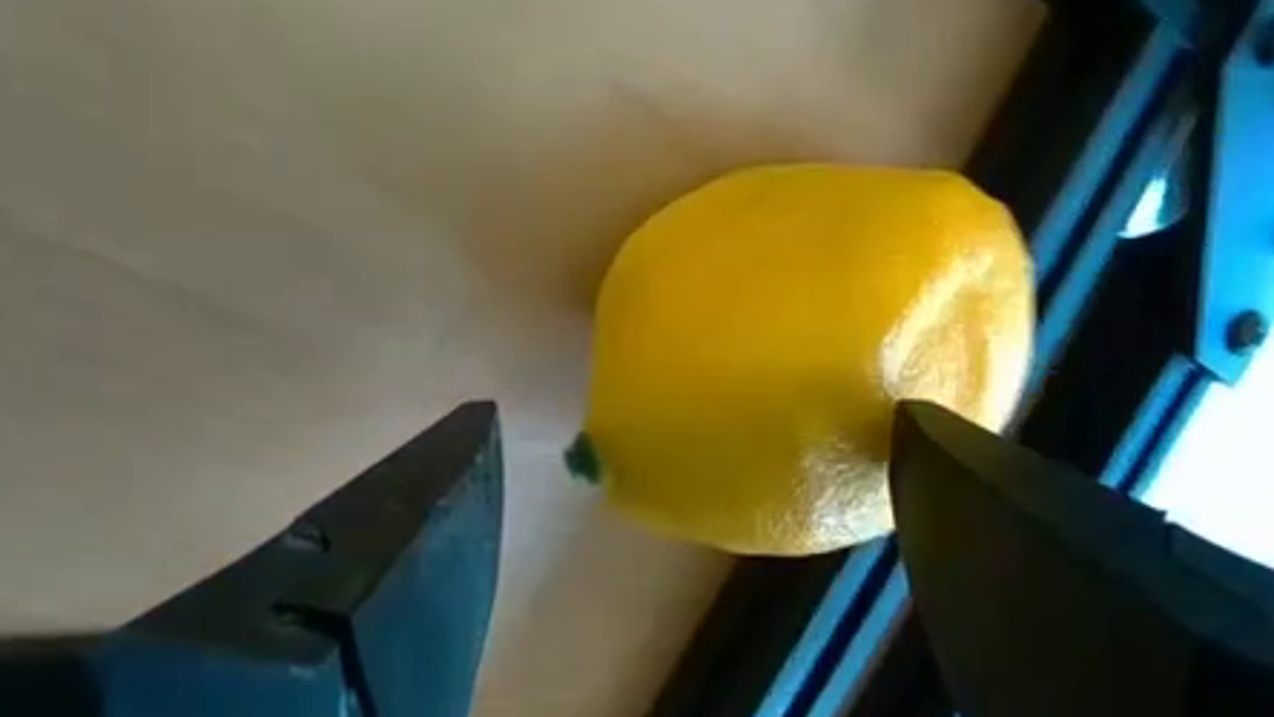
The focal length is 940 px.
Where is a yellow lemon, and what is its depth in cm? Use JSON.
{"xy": [816, 359], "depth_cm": 10.6}
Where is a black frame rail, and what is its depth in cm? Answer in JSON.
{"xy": [1140, 119], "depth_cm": 15.2}
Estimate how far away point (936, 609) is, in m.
0.094
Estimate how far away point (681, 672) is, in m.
0.169
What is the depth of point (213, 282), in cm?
11.3
